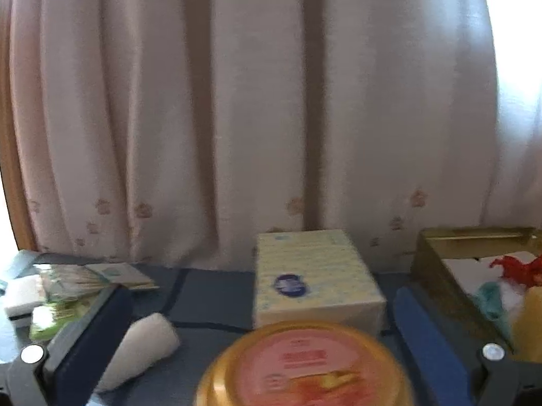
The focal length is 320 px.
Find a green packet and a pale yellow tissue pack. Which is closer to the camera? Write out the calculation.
Green packet: at (52, 317), depth: about 20.9 cm
Pale yellow tissue pack: at (311, 275), depth: about 24.0 cm
Comparison: 20.9 < 24.0
Closer to the camera: green packet
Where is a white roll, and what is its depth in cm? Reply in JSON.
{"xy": [149, 340], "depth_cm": 19.9}
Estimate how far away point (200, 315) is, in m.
0.270
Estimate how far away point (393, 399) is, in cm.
12.4
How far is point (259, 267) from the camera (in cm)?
26.0
